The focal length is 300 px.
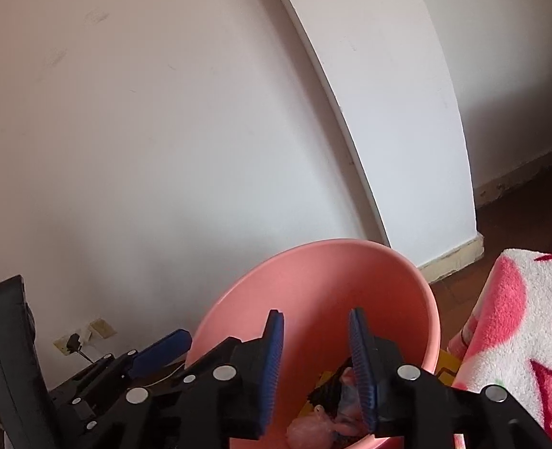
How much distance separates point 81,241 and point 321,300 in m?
0.86

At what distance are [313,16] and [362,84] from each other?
179mm

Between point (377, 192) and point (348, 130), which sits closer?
point (348, 130)

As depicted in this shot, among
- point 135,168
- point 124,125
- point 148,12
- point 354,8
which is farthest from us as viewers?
point 135,168

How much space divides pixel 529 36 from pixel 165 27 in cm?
120.6

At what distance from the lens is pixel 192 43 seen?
1.930ft

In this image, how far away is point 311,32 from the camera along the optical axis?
1.611ft

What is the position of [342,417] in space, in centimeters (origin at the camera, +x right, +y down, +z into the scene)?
(7.1, 22.3, 28.3)

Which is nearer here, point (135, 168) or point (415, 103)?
point (415, 103)

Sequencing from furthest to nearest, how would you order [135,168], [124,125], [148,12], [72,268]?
[72,268] → [135,168] → [124,125] → [148,12]

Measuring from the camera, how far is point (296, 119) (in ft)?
2.26

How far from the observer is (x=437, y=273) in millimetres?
786

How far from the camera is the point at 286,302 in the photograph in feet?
1.09

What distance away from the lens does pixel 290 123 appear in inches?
27.31

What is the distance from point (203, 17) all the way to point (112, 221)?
61.3cm

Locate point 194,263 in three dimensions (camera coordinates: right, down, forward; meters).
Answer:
(-0.252, 0.117, 0.883)

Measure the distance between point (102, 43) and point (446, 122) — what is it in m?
0.88

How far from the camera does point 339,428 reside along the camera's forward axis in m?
0.27

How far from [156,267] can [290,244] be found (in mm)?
431

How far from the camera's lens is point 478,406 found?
0.06 metres

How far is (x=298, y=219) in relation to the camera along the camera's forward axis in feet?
2.71

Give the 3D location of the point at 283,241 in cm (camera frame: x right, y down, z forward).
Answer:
(2.1, 4.8, 85.7)
